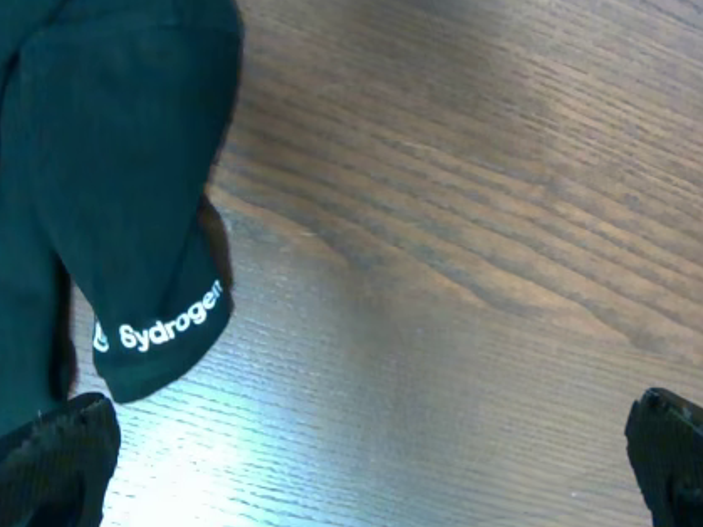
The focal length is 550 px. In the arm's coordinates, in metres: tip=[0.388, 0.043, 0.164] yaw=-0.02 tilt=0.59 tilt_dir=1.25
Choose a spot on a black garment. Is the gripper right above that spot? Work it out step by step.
Black garment: pixel (37, 41)
Where the gripper would land: (301, 332)
Offset right in the image ≈ -0.120 m
Offset up in the image ≈ 0.128 m
Image right, in the arm's axes = (cos(yaw), sin(yaw)) = (cos(-0.02), sin(-0.02)) = (1.000, -0.020)
Image up, in the arm's axes = (-sin(yaw), cos(yaw)) = (0.020, 1.000)
Move = offset right × image right + offset up × image up = -0.120 × (1.000, -0.020) + 0.128 × (0.020, 1.000) = (-0.117, 0.130) m
New position = tip + move = (0.388, 0.043) + (-0.117, 0.130) = (0.271, 0.173) m
Length of the move = √((-0.117)² + 0.130²) = 0.175 m
Lined up (within 0.02 m)? 0.175 ≥ 0.02, so no
